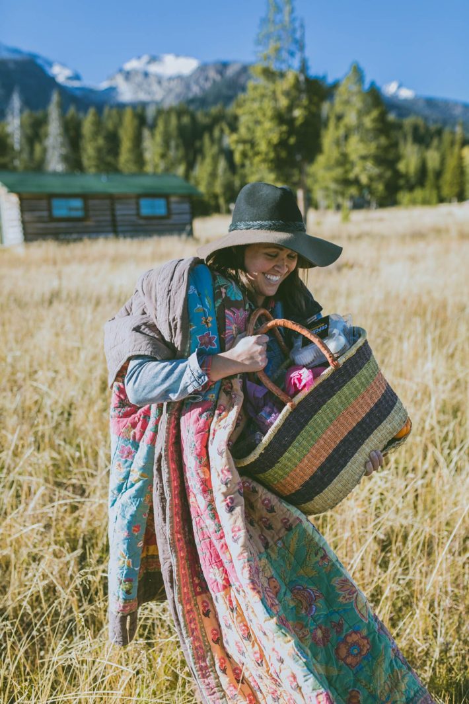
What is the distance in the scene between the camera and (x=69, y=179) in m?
20.9

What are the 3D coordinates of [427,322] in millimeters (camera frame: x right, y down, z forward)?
(1860, -287, 4629)

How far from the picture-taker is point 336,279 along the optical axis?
23.2 feet

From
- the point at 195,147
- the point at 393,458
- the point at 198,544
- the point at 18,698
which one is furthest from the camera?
the point at 195,147

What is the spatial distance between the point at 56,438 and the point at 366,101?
4386 centimetres

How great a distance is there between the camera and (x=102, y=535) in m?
2.27

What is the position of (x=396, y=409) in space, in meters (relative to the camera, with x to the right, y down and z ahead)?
(0.52, 0.18, 1.54)

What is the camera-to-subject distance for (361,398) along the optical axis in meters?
1.45

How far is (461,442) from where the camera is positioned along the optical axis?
2.97 m

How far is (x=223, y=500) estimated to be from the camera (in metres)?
1.27

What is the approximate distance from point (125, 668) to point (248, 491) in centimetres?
73

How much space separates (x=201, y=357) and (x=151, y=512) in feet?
1.78

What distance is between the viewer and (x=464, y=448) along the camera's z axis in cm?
271

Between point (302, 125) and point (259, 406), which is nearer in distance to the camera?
point (259, 406)

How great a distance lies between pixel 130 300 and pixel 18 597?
50.6 inches

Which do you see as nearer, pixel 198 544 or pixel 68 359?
pixel 198 544

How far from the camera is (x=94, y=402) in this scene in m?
3.19

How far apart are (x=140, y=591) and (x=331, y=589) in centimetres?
65

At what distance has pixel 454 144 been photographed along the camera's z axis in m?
66.0

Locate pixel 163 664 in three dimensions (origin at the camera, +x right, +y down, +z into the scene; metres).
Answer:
(-0.25, 1.11, 1.71)

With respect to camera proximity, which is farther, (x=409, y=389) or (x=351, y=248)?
(x=351, y=248)

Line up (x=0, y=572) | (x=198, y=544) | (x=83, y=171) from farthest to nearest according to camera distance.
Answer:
1. (x=83, y=171)
2. (x=0, y=572)
3. (x=198, y=544)

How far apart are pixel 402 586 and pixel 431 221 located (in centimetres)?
2383
